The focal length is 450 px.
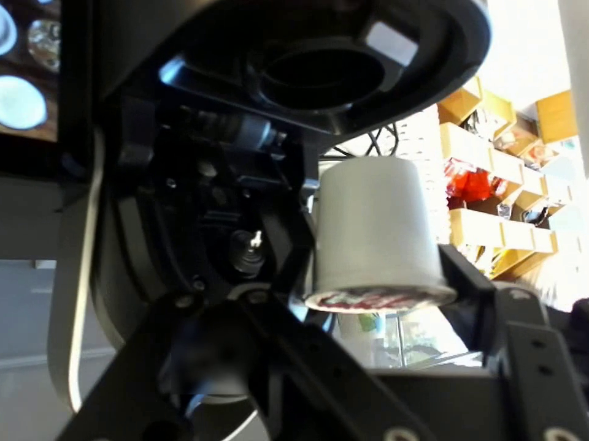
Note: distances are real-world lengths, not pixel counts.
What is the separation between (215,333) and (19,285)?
1.397 ft

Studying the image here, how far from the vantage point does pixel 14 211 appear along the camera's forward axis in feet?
0.618

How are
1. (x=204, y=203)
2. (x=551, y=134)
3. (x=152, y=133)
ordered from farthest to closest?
(x=551, y=134) > (x=204, y=203) > (x=152, y=133)

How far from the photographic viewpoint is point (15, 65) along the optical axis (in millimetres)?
154

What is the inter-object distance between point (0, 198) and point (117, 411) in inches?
4.95

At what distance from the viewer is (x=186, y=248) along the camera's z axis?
17.6 centimetres

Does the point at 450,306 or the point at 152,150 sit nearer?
the point at 450,306

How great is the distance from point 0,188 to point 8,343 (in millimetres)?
347

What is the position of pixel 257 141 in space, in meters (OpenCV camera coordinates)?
(-0.017, -0.036, 0.203)

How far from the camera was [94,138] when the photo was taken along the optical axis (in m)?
0.170

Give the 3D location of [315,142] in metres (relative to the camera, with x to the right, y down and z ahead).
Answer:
(0.011, -0.040, 0.233)

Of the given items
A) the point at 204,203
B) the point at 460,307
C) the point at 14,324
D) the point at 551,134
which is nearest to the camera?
the point at 460,307

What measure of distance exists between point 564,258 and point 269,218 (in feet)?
3.604

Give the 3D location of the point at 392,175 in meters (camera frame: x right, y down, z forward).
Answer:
(0.032, -0.015, 0.149)

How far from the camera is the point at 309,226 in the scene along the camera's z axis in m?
0.218

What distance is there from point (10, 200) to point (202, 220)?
7.4 cm

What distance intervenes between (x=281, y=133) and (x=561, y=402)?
165 mm

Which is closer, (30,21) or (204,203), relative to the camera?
(30,21)

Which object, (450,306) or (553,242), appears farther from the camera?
(553,242)

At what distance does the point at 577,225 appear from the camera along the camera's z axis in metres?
1.244

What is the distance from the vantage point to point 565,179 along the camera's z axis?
3.949 ft

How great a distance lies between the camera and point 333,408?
77mm

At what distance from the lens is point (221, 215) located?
20.0 centimetres
